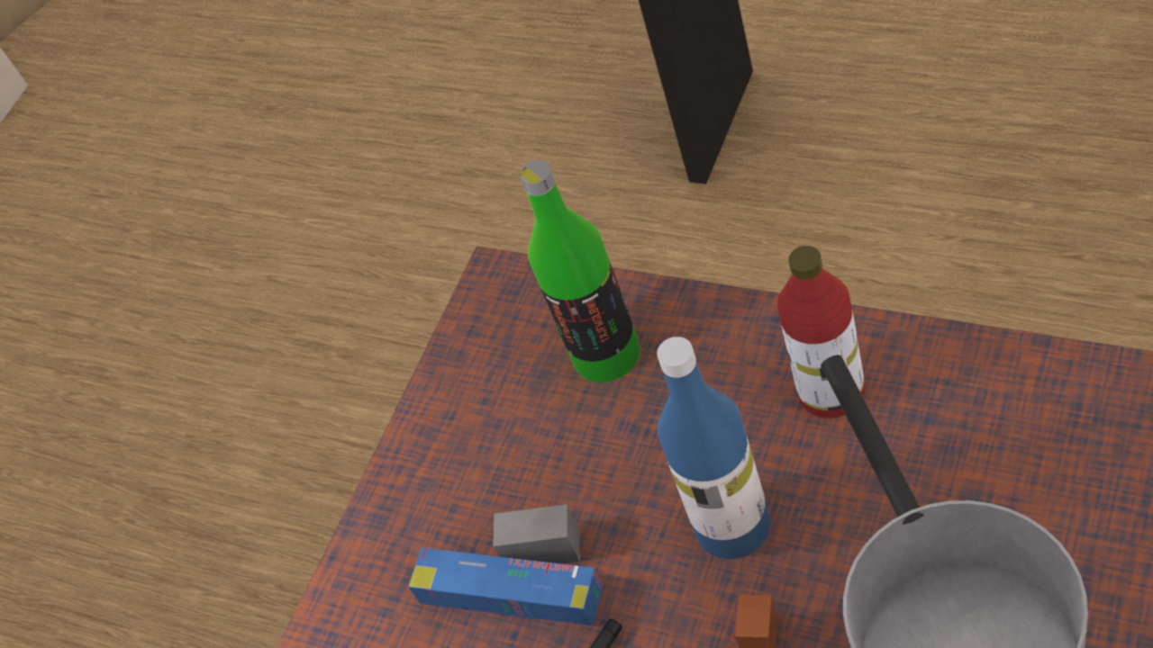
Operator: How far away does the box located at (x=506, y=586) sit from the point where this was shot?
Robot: roughly 151 centimeters
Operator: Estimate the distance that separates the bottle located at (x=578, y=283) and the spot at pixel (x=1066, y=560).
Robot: roughly 53 centimeters
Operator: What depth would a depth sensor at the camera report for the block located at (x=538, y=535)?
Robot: roughly 152 centimeters
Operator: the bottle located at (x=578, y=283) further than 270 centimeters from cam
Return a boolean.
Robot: false
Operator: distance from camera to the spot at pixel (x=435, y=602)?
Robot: roughly 156 centimeters
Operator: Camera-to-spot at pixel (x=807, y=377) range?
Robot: roughly 153 centimeters
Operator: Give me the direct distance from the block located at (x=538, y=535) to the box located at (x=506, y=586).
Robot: roughly 6 centimeters
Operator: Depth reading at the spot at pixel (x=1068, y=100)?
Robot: roughly 292 centimeters
